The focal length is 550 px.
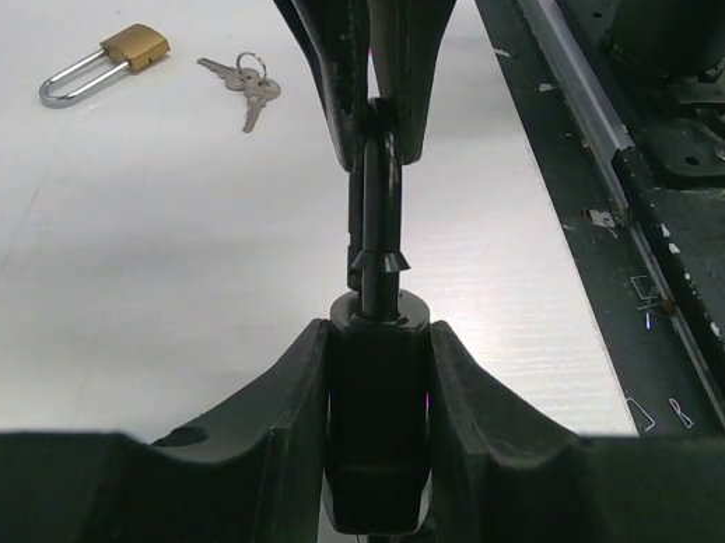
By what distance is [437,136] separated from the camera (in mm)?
279

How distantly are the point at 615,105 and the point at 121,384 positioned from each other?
27.5 centimetres

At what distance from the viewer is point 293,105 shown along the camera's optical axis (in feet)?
0.971

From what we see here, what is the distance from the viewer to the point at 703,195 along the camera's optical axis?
247mm

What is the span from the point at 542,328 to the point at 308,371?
5.12 inches

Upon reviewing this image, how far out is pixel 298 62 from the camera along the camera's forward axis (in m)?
0.323

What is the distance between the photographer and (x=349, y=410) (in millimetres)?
119

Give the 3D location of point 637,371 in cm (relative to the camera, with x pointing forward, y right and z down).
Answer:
(21.3, 11.1, 4.0)

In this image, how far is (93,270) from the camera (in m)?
0.228

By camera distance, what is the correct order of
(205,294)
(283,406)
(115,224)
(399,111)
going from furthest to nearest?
(115,224) → (205,294) → (399,111) → (283,406)

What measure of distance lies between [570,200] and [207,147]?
18.6cm

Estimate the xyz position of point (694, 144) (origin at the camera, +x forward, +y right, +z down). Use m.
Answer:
(0.257, 0.164, -0.063)

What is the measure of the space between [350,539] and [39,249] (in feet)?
0.575

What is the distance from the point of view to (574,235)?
25.9 cm

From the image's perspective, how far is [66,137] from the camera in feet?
0.922

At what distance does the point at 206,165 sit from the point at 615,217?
0.667ft

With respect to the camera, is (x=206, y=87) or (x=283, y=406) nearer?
(x=283, y=406)

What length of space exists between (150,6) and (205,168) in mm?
175

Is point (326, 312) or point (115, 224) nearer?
point (326, 312)

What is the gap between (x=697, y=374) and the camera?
211mm

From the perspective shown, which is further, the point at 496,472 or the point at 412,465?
the point at 412,465

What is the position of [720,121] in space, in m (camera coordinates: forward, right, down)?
(0.263, 0.182, -0.077)

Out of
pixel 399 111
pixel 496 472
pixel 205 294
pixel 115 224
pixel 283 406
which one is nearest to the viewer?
pixel 496 472
